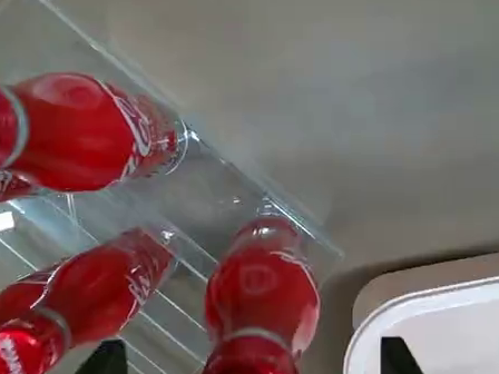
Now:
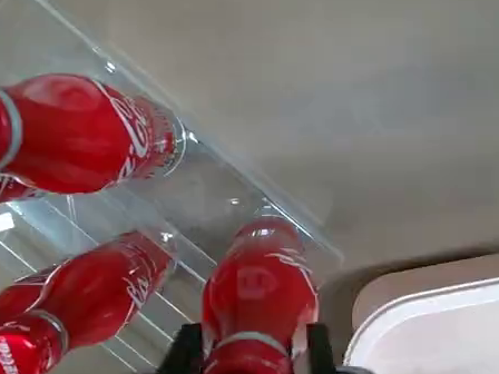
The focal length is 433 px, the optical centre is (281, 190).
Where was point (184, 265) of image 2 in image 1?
[185, 263]
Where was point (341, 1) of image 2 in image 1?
[342, 1]
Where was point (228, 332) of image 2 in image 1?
[231, 329]
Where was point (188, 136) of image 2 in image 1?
[190, 135]
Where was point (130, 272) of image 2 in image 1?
[132, 270]
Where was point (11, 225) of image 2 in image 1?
[12, 224]
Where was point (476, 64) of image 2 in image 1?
[476, 63]
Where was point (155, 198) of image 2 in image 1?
[156, 197]
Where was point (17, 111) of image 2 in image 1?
[23, 110]
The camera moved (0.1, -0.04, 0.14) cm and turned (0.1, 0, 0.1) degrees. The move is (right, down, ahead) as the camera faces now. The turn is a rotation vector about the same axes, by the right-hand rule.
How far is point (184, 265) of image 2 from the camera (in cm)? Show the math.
In image 1: (185, 263)
Lens distortion: small
With the camera's turn undone = (185, 263) rotated by (-0.1, 0, -0.1) degrees = (185, 264)
Disparity in x = 185 - 184 = 1 px, too small to triangulate
Estimated depth: about 44.8 cm
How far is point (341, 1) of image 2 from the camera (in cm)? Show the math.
In image 1: (342, 1)
Lens distortion: small
With the camera's turn undone = (342, 1) rotated by (-0.1, 0, -0.1) degrees = (342, 2)
Disparity in x = 342 - 341 = 1 px, too small to triangulate
Estimated depth: about 41.4 cm
